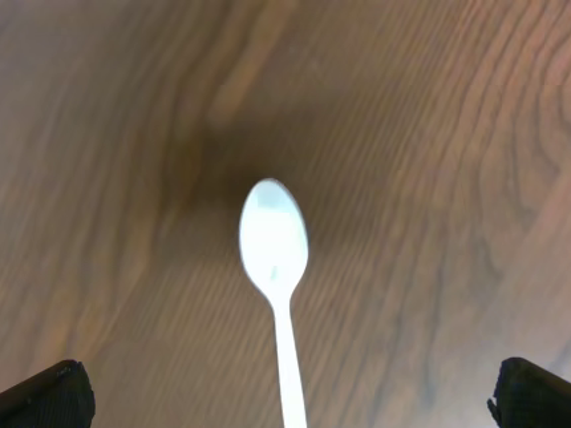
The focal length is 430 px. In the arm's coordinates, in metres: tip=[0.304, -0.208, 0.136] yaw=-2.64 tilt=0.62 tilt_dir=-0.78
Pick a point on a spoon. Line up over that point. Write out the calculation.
Spoon: at (272, 234)
Where the gripper would land: (338, 343)
Offset right in the image ≈ -0.035 m
Offset up in the image ≈ 0.059 m
Image right, in the arm's axes = (cos(yaw), sin(yaw)) = (cos(-2.64), sin(-2.64)) = (-0.877, -0.481)
Image up, in the arm's axes = (-sin(yaw), cos(yaw)) = (0.481, -0.877)
Move = offset right × image right + offset up × image up = -0.035 × (-0.877, -0.481) + 0.059 × (0.481, -0.877) = (0.059, -0.035) m
Target = tip + move = (0.304, -0.208) + (0.059, -0.035) = (0.363, -0.243) m
Distance to move = √(0.059² + (-0.035)²) = 0.069 m
Lined up to begin with (within 0.02 m)? 0.069 ≥ 0.02, so no
